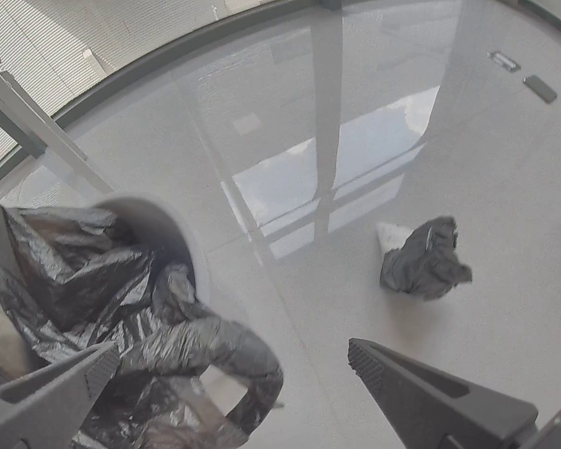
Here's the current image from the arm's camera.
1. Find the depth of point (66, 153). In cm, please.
It's 31.6 cm away.
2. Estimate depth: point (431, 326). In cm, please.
About 31.3 cm.
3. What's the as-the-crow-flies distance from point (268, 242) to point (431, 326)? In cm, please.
Estimated: 28.2 cm.
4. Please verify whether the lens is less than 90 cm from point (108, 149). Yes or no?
Yes
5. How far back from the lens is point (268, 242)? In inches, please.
Depth: 16.0 in.
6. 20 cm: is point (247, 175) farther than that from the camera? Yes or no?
Yes
